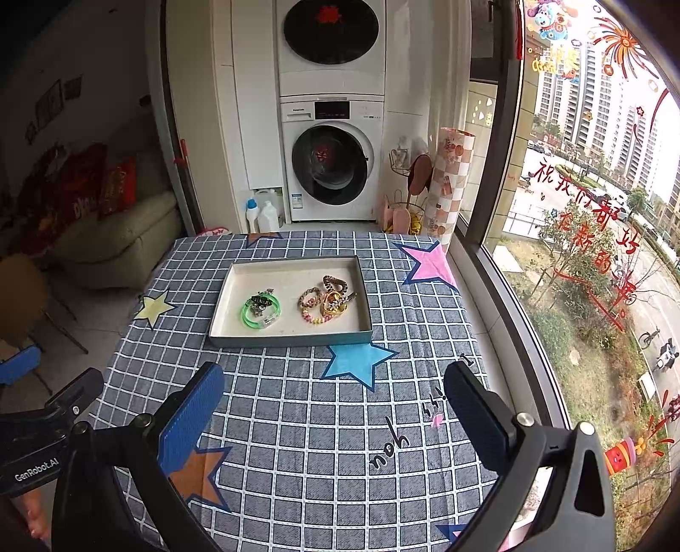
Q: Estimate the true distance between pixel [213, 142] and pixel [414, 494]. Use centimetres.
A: 148.1 centimetres
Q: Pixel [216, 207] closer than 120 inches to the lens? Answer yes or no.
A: yes
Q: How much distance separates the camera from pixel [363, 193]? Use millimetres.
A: 1594 millimetres
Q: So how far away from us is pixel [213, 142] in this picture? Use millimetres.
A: 1065 millimetres
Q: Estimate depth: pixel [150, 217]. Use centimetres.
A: 110.0 centimetres
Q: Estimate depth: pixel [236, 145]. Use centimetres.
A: 128.2 centimetres
